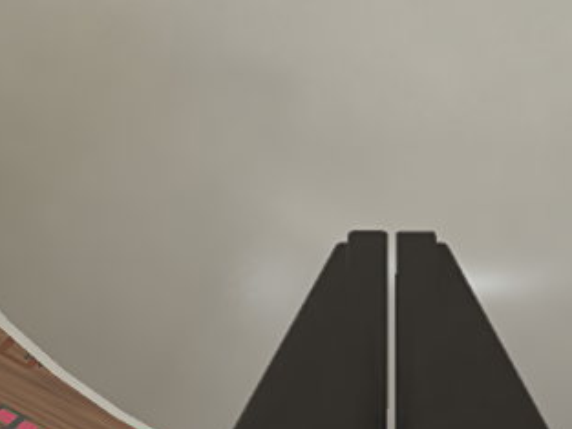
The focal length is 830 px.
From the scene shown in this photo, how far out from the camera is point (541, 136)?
0.495 ft

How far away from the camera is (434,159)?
161 mm

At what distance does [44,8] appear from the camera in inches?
5.34

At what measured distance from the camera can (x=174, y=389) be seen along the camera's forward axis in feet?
0.57

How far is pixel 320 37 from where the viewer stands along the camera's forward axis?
14.8 cm

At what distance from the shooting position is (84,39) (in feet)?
0.47

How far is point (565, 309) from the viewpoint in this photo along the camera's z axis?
17.1 cm
